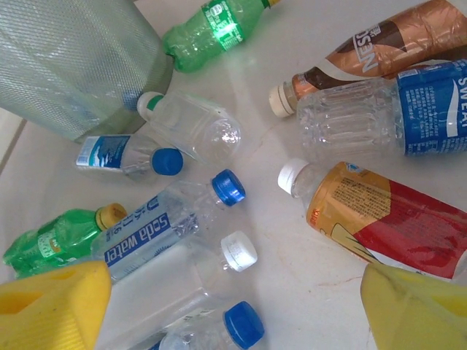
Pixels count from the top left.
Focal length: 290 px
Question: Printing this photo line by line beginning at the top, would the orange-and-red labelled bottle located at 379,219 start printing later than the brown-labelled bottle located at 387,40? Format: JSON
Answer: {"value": "yes"}

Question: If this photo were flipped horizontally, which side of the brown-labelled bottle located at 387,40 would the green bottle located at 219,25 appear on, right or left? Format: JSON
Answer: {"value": "right"}

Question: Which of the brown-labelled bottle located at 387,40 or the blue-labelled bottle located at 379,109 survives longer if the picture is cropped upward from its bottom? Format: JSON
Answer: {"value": "the brown-labelled bottle"}

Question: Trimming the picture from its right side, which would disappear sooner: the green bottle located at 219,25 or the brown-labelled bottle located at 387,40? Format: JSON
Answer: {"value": "the brown-labelled bottle"}

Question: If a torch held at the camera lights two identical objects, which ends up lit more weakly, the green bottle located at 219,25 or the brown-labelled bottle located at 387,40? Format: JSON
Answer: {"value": "the green bottle"}

